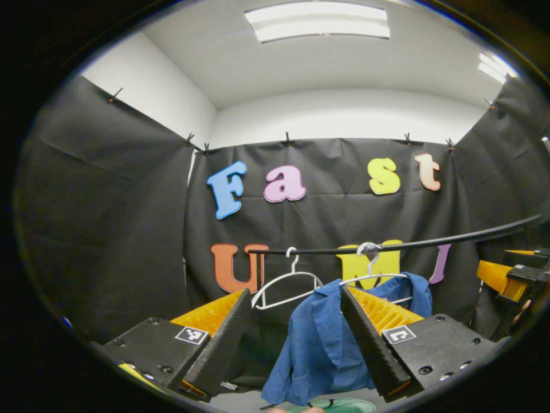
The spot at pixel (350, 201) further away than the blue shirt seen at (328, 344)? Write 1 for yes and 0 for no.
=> 1
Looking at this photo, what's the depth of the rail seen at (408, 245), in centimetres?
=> 28.3 cm
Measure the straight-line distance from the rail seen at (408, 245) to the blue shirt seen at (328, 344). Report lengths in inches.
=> 10.9 in
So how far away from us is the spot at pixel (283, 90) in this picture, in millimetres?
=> 1960 mm
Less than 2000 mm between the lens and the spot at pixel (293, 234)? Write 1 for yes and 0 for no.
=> 1
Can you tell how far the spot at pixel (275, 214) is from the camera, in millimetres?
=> 849 mm
